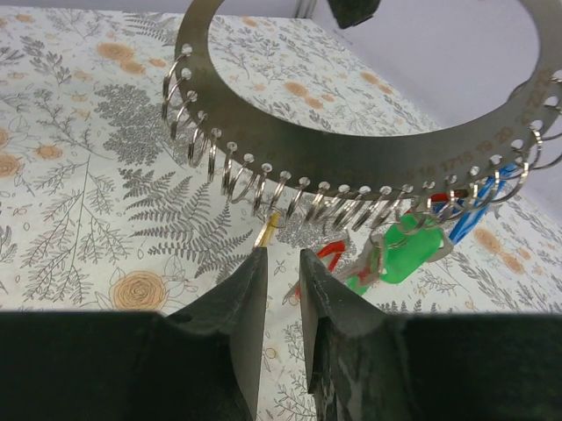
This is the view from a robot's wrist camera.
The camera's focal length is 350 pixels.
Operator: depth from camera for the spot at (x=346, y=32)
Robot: Maybe 29.6 inches.
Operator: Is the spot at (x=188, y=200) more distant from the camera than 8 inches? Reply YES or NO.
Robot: YES
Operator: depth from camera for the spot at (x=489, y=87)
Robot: Depth: 22.8 inches.
